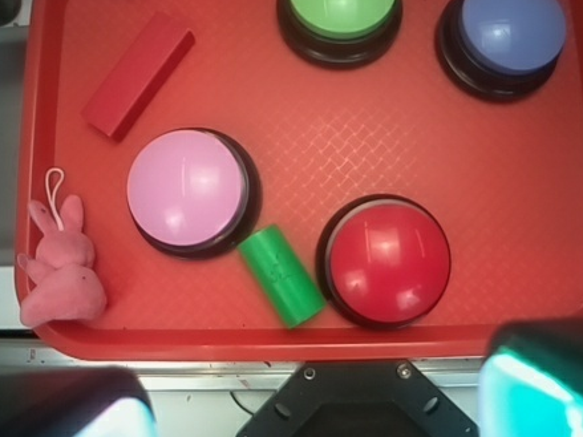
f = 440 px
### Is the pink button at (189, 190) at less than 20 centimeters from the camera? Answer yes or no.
No

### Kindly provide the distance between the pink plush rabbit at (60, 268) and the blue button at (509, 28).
~323 millimeters

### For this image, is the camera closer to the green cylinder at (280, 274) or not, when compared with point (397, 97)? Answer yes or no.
Yes

